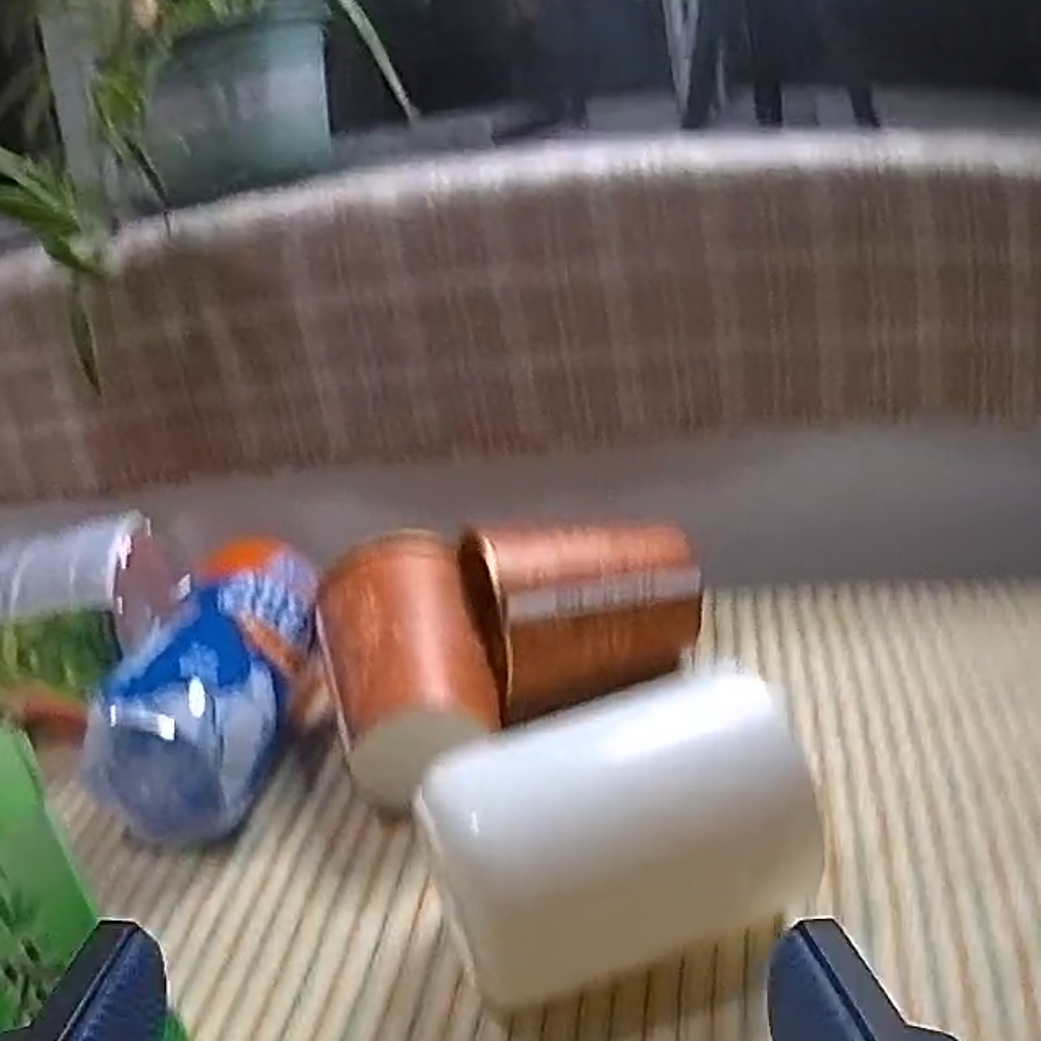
* **the white cup span across:** 0.095 m
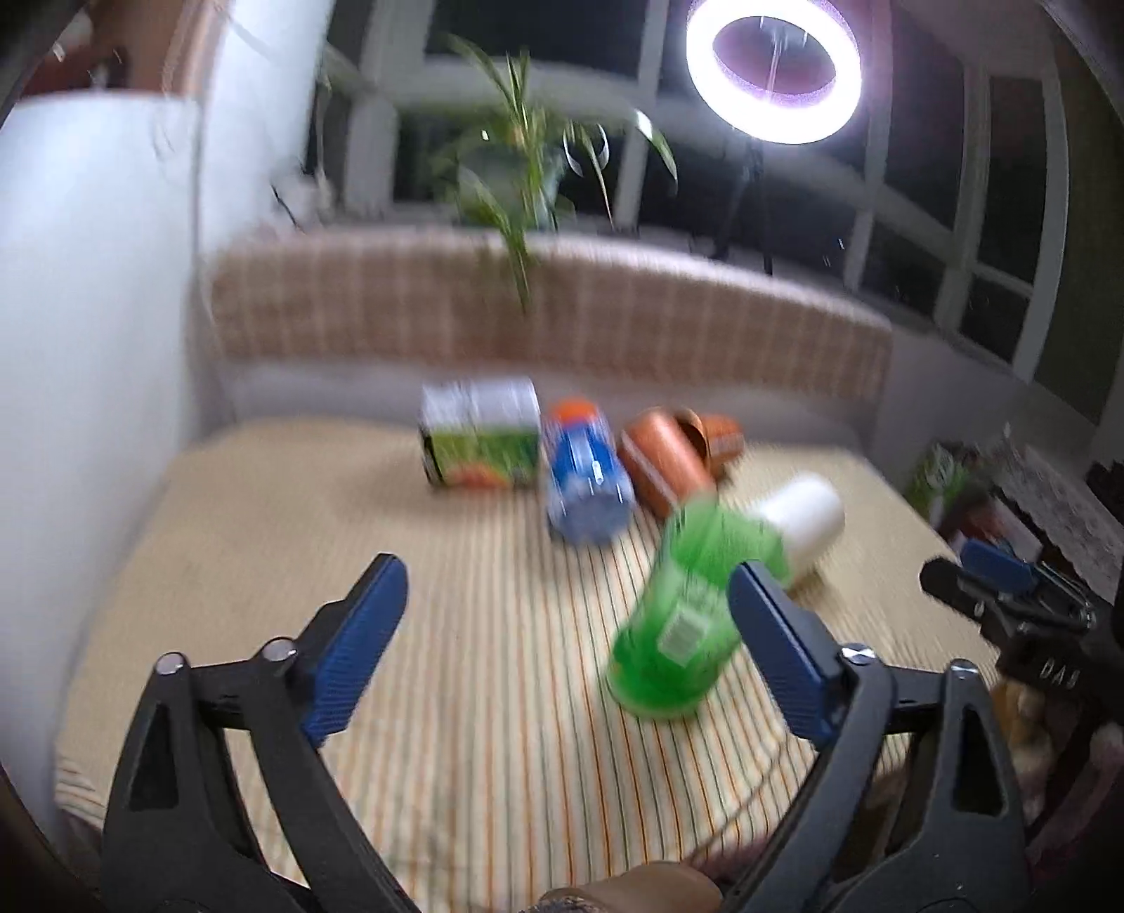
* **the bottle @ [591, 502] span across:** 0.059 m
